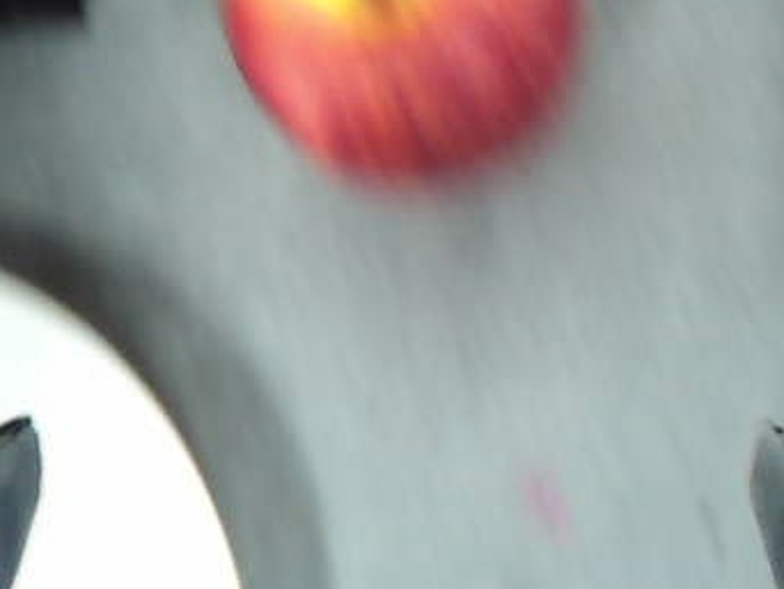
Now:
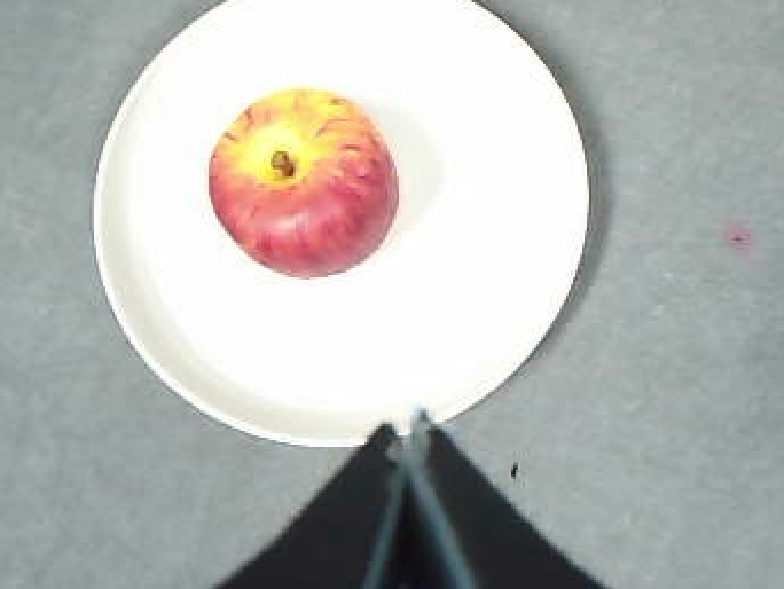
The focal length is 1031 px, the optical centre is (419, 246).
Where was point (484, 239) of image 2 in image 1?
out of view
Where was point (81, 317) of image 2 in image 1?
out of view
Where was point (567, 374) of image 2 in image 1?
out of view
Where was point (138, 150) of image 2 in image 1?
out of view
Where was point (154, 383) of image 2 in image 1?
out of view
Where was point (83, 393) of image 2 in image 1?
out of view
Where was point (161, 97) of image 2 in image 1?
out of view
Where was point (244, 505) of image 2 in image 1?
out of view
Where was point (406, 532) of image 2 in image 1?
on the gripper
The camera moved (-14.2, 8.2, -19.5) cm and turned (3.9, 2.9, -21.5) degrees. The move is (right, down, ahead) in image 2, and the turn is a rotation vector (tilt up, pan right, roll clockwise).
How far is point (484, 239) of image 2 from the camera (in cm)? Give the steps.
In image 1: out of view, so can't triangulate
Depth by eye ≈ 43.7 cm
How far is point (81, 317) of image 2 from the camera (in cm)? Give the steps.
In image 1: out of view, so can't triangulate
Depth by eye ≈ 44.2 cm
